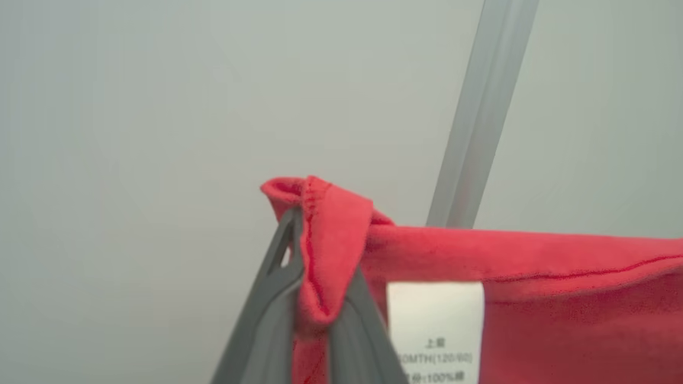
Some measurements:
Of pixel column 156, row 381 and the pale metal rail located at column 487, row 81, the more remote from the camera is the pale metal rail located at column 487, row 81.
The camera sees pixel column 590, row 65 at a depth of 443 mm.
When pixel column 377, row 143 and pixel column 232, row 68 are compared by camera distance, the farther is pixel column 377, row 143.
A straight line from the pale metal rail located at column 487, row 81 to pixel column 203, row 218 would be 312 mm long.
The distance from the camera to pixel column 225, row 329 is 350 mm.
